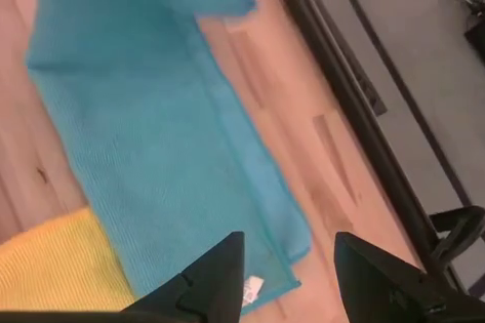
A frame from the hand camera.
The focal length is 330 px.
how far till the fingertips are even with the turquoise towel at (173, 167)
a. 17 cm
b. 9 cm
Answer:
a.
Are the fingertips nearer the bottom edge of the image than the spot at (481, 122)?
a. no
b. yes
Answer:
b.
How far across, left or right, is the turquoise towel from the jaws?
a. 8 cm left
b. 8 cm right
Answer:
a.
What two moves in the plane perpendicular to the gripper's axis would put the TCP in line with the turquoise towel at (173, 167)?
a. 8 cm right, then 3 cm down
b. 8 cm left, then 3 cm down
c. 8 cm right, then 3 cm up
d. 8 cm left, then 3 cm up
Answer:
b.
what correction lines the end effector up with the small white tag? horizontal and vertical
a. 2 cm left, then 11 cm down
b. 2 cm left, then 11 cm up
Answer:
a.
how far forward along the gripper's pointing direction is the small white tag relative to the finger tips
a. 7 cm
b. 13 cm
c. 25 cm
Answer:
b.
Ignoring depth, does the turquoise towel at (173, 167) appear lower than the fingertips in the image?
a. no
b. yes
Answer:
a.
